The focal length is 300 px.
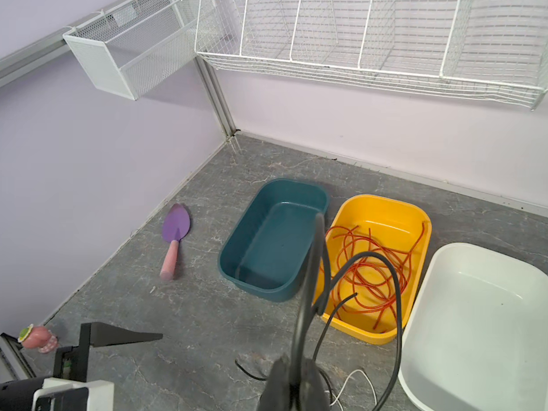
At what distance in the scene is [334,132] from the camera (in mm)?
751

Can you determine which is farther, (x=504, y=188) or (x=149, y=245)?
(x=149, y=245)

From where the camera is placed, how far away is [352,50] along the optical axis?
57.6 cm

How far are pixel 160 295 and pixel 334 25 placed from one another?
23.96 inches

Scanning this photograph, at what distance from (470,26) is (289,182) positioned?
40.1 cm

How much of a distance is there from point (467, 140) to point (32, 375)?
3.059 feet

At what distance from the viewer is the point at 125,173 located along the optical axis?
30.29 inches

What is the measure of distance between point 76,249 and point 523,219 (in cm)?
94.1

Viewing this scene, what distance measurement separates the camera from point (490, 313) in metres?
0.444

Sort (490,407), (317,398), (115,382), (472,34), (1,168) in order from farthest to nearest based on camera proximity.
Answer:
1. (1,168)
2. (115,382)
3. (472,34)
4. (490,407)
5. (317,398)

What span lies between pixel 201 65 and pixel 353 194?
538mm

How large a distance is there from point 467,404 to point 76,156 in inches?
32.36

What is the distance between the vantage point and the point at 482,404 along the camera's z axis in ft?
1.248

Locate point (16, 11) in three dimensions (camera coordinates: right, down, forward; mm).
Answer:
(-445, -316, 549)

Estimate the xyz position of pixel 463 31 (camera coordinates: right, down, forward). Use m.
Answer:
(0.266, -0.228, 0.402)

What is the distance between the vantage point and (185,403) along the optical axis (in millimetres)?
488

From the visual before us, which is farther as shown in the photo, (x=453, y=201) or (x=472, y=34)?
(x=453, y=201)

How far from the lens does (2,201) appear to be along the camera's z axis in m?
0.600

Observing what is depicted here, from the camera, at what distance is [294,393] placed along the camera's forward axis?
8.2 centimetres

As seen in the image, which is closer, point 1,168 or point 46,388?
point 46,388

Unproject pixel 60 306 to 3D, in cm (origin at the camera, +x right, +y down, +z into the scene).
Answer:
(-49.1, 21.8, 72.6)

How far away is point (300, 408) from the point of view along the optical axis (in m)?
0.073

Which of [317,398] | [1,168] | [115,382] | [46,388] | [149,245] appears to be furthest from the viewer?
[149,245]
